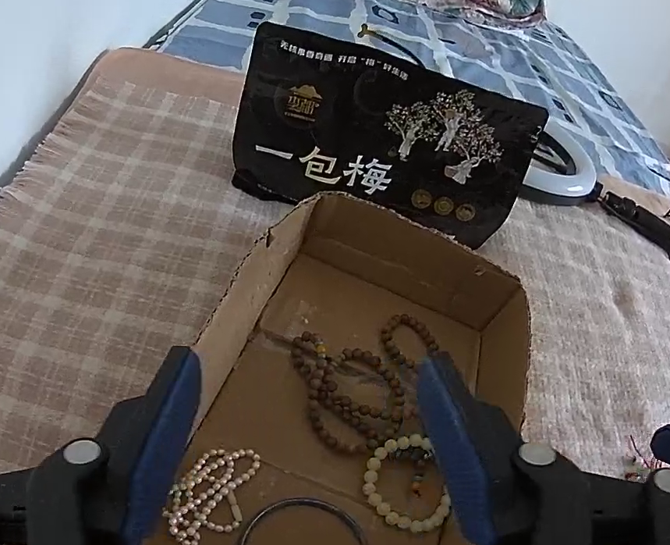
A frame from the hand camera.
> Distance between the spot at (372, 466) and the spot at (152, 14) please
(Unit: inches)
around 24.8 in
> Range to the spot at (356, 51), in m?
around 0.319 m
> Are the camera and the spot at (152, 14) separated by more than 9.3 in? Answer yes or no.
yes
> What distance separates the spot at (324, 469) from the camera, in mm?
around 259 mm
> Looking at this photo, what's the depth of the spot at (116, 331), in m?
around 0.280 m
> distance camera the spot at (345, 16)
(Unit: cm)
around 80.6 cm
